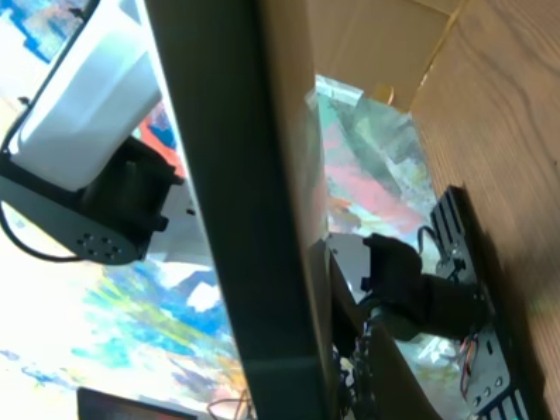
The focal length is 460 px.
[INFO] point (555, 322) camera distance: 39.1 centimetres.
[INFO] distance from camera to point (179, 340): 156.7 centimetres.
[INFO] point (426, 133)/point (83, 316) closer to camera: Point (426, 133).
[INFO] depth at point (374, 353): 7.9 centimetres.
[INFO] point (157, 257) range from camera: 40.1 centimetres.
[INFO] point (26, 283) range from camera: 144.0 centimetres.
